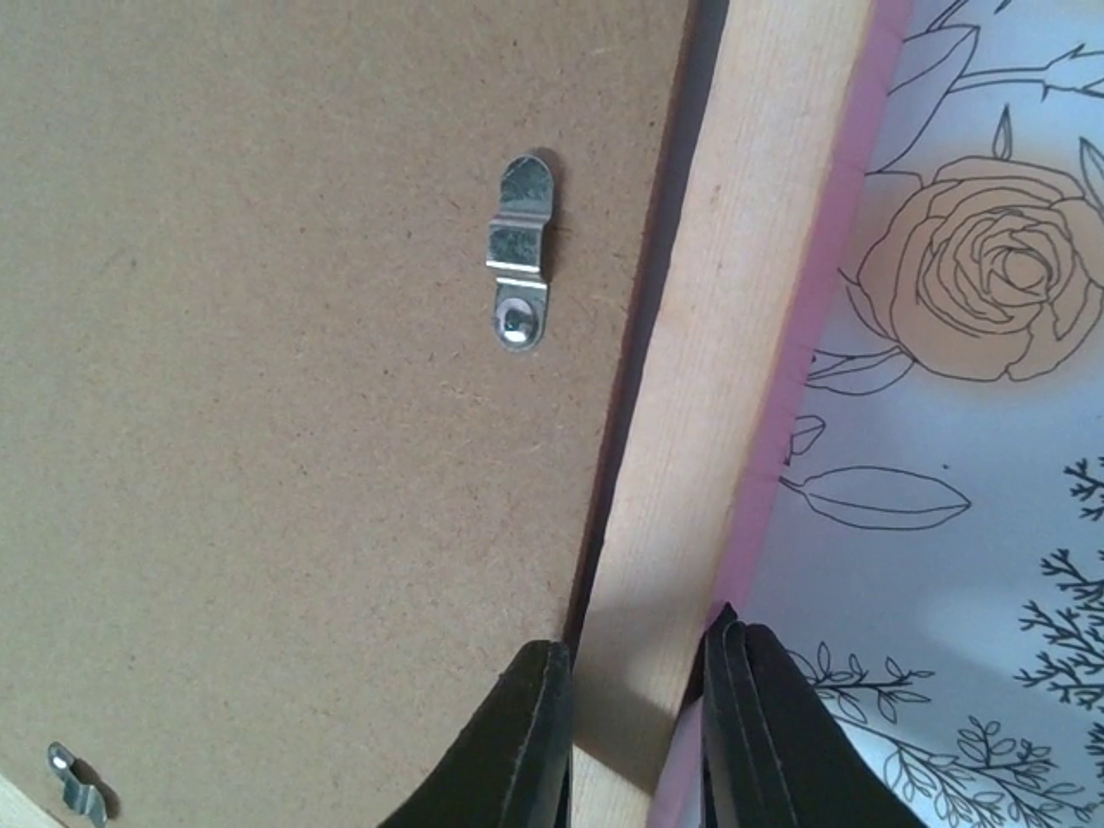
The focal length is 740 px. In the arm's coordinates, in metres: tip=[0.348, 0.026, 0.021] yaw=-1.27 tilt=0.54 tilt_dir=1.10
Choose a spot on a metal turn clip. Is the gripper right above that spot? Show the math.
Metal turn clip: at (526, 185)
Where the gripper would land: (634, 684)
Error right in the image ≈ -0.021 m
Error up in the image ≈ 0.067 m
Image right, in the arm's axes = (cos(yaw), sin(yaw)) = (cos(-1.27), sin(-1.27)) = (0.296, -0.955)
Image up, in the arm's axes = (-sin(yaw), cos(yaw)) = (0.955, 0.296)
Move = error right × image right + error up × image up = -0.021 × (0.296, -0.955) + 0.067 × (0.955, 0.296) = (0.058, 0.040) m
Target = tip + move = (0.348, 0.026) + (0.058, 0.040) = (0.406, 0.066) m
Distance to move = √(0.058² + 0.040²) = 0.070 m
Lined up (within 0.02 m)? 0.070 ≥ 0.02, so no
